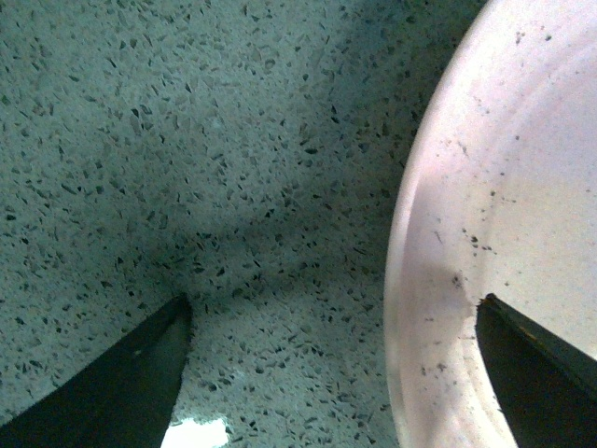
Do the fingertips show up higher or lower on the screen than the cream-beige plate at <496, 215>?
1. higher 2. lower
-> 2
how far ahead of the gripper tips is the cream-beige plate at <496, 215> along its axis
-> 1.8 cm
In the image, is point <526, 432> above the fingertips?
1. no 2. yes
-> 1
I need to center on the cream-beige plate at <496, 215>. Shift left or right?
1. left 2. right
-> 2
